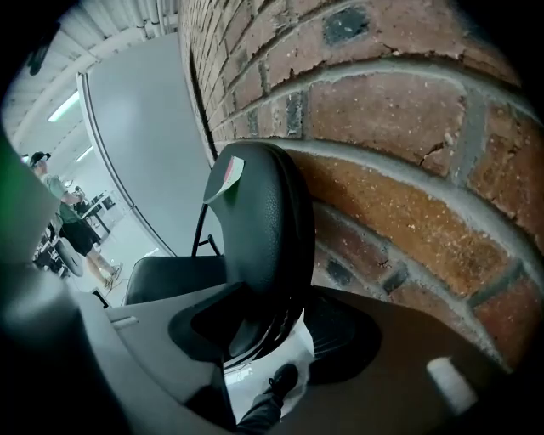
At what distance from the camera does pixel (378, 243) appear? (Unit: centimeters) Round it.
Pixel (378, 243) is at a depth of 8 cm.
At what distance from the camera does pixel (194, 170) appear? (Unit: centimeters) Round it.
Pixel (194, 170) is at a depth of 60 cm.
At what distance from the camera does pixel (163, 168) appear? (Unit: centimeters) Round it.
Pixel (163, 168) is at a depth of 51 cm.
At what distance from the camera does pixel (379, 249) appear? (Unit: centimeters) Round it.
Pixel (379, 249) is at a depth of 8 cm.
